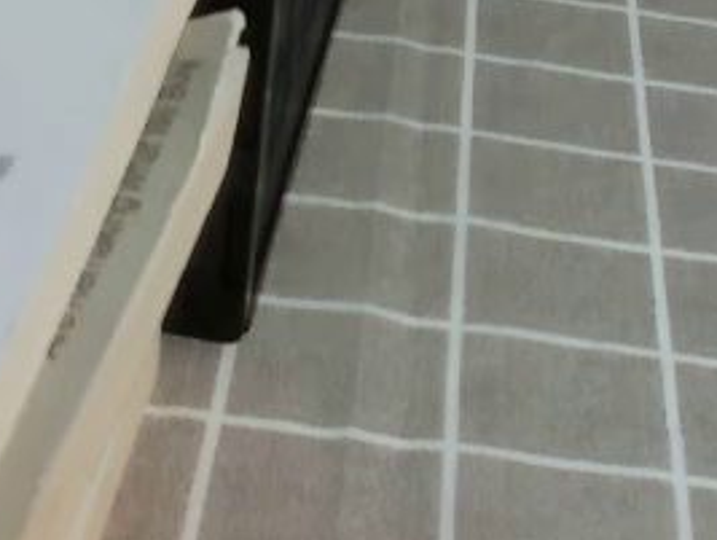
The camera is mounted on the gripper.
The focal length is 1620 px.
[INFO] camera-to-point <627, 409> distance: 36.0 cm
[INFO] camera-to-point <600, 270> distance: 39.7 cm
[INFO] camera-to-point <183, 294> distance: 35.1 cm
[INFO] camera-to-point <551, 261> distance: 39.7 cm
